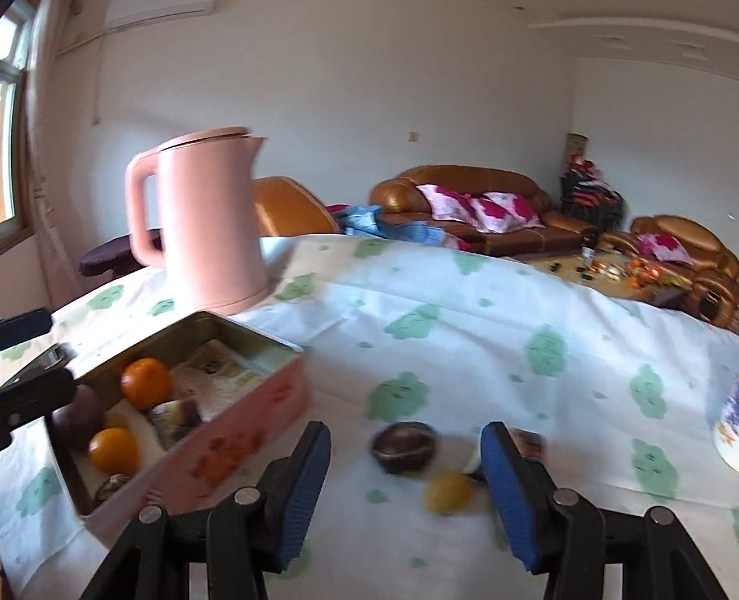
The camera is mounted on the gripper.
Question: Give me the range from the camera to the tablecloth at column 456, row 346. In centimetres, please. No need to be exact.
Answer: 34 cm

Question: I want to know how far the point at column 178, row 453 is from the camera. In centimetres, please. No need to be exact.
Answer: 16 cm

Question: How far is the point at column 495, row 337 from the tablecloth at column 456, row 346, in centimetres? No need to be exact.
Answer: 5 cm

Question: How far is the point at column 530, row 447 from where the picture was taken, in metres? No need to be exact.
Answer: 0.17 m

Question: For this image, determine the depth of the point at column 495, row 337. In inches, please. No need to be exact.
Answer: 14 in

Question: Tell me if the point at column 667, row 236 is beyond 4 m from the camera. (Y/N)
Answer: N

